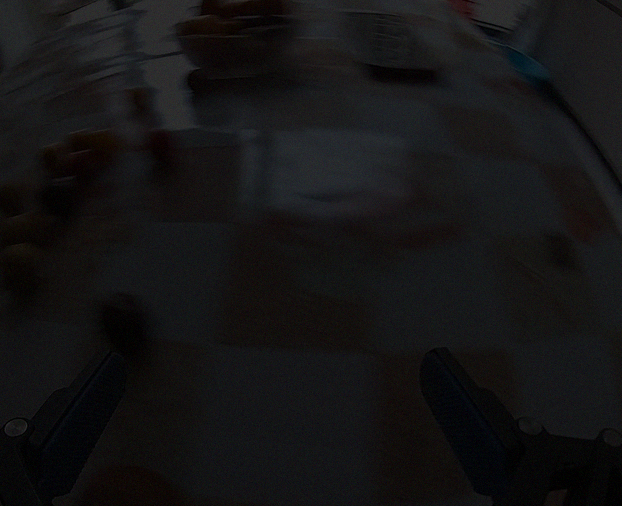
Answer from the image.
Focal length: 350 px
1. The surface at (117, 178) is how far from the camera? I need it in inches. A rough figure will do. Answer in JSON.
{"answer_in": 8}
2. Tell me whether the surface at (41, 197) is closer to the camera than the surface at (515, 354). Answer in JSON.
{"answer": false}
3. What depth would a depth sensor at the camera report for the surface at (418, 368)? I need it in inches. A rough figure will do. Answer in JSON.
{"answer_in": 5}
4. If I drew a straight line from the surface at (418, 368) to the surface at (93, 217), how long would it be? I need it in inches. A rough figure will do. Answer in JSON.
{"answer_in": 7}
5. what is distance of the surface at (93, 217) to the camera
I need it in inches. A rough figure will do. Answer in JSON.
{"answer_in": 7}
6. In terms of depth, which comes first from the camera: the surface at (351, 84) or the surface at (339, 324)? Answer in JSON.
{"answer": "surface at (339, 324)"}
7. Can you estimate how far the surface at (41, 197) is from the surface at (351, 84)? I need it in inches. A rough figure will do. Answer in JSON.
{"answer_in": 9}
